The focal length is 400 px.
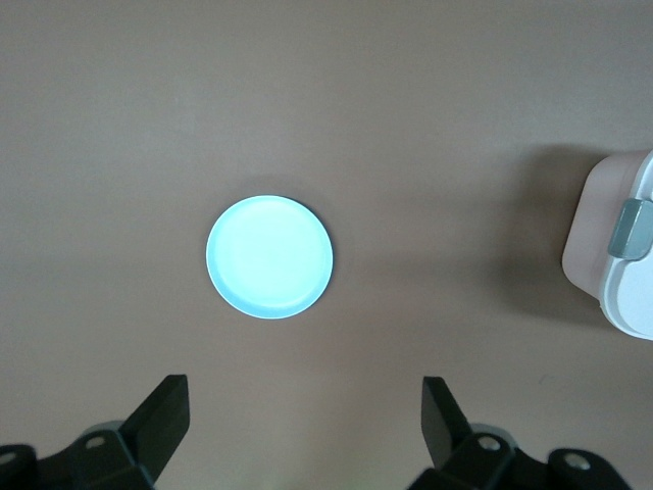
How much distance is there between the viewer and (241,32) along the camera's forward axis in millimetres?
533

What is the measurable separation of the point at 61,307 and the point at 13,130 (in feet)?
0.898

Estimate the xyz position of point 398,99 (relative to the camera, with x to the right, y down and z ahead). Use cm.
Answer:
(9.5, -20.7, 54.6)

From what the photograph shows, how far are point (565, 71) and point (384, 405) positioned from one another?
55.9 cm

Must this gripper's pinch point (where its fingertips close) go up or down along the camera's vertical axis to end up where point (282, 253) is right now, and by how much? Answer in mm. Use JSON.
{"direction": "up", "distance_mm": 56}

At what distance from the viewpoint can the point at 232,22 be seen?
0.531 meters

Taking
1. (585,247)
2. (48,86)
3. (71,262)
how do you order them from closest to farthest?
(585,247), (48,86), (71,262)

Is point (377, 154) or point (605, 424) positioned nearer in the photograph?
point (377, 154)

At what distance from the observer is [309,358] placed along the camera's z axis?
63.1 centimetres

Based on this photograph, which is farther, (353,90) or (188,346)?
(188,346)

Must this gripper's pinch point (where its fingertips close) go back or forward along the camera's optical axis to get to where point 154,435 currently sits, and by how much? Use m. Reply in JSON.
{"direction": "back", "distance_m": 0.041}

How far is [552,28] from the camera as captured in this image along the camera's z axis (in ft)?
1.709

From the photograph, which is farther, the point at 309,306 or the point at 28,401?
the point at 28,401

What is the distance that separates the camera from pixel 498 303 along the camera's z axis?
60.2 cm

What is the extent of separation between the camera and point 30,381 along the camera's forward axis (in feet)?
2.148

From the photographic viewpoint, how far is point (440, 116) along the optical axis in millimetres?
549

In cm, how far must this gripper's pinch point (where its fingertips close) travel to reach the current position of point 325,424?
54.1

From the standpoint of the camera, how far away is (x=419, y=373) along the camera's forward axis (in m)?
0.630

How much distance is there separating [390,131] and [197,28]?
0.978ft

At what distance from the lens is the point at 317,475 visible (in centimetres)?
67.6

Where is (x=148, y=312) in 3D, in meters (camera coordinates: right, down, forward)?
(-0.287, 0.101, 0.623)

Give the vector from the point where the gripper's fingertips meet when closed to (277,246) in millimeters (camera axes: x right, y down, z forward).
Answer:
(-68, -66, 425)

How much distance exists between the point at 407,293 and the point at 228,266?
0.902 feet

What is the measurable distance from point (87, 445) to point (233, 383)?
575 millimetres

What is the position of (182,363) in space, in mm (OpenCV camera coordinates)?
(-240, 186, 640)

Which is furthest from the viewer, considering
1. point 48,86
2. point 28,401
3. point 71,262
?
point 28,401

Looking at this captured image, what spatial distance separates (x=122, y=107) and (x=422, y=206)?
0.452 metres
